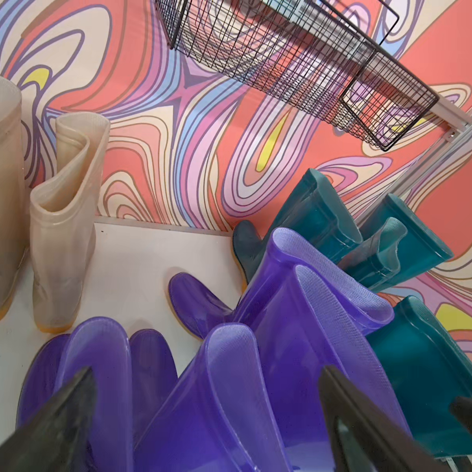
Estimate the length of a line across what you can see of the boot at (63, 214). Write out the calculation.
Real span ~ 27.9 cm
Edge pixels: (48, 332), (76, 113)
Span in the image = sqrt((76 - 48)**2 + (332 - 113)**2) = 221 px
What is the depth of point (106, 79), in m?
0.416
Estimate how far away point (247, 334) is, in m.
0.210
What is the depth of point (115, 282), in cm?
48.4
